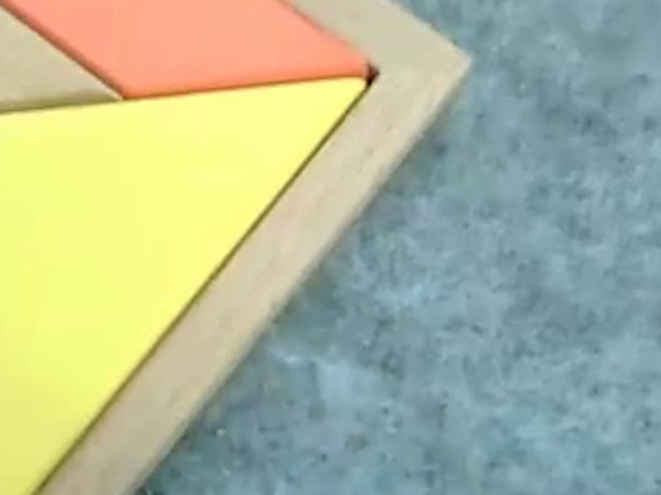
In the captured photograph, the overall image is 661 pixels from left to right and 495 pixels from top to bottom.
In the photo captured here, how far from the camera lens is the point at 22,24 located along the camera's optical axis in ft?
0.457

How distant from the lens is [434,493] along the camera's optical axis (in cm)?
13.7

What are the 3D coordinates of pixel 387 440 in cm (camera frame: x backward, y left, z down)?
(-13.8, -0.8, 2.8)

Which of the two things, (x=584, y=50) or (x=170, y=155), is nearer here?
(x=170, y=155)

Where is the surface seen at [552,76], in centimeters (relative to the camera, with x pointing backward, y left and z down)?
(-15.4, -3.3, -2.6)

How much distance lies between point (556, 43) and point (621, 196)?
0.083ft

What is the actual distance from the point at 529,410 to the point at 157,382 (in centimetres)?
5.4

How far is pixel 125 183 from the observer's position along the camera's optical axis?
0.438ft

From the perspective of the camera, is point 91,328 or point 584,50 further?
point 584,50

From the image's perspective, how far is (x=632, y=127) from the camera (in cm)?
15.3

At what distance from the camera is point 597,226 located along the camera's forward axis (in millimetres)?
149

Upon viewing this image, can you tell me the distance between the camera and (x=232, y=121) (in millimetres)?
138

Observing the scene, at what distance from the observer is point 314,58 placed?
0.143 meters

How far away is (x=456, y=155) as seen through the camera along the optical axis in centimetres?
15.0

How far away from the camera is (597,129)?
0.500ft

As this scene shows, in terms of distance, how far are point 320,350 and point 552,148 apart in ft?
0.152

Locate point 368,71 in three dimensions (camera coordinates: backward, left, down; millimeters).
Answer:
(-143, -5, -25)

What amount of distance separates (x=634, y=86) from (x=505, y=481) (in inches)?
2.47

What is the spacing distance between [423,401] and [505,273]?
0.023 meters
